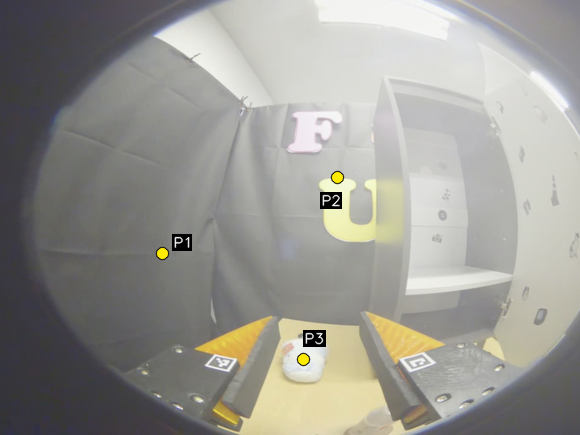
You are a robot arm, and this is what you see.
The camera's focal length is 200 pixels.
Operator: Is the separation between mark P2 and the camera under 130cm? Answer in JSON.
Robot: {"value": true}
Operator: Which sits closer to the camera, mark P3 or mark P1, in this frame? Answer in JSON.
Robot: {"value": "mark P3"}
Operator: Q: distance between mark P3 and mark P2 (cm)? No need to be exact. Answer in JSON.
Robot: {"value_cm": 91}
